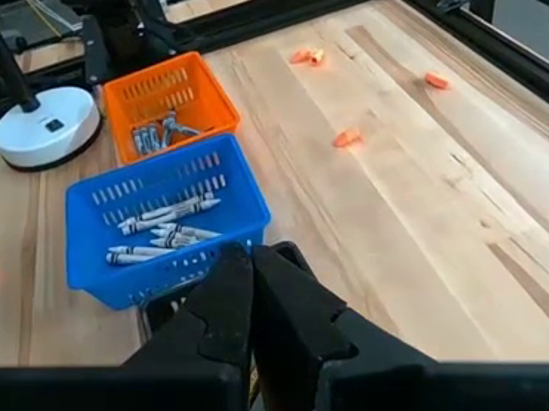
### Which is the closer of the two, the surface at [227, 226] or the surface at [136, 39]?
The surface at [227, 226]

### Depth reading at the surface at [341, 339]? Answer in inches. A rough figure will do.
Approx. 3 inches

### Measure the straight-line distance from the surface at [493, 51] to the surface at [96, 169]. Answer in inches. A rough figure will do.
Approx. 17 inches

### Tell me how far into the scene the surface at [96, 169] sits, measured from the camera. Answer in inches. A rough figure will do.
Approx. 20 inches

### What distance separates the surface at [256, 117] from the camera? Answer in inches. A rough figure will do.
Approx. 21 inches

